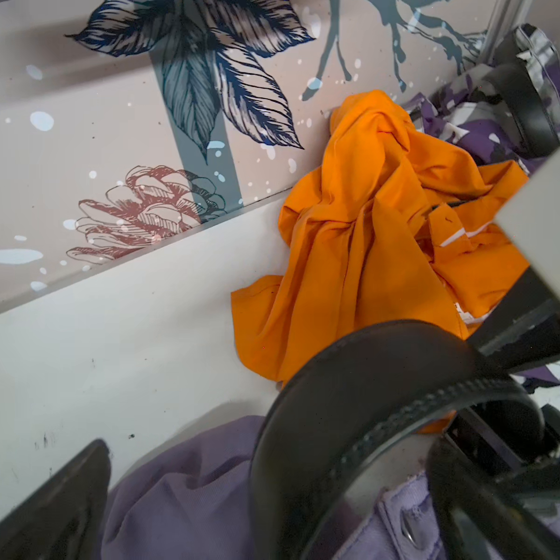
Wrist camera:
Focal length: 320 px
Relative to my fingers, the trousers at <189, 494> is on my left.
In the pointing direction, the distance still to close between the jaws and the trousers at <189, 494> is 9 cm.
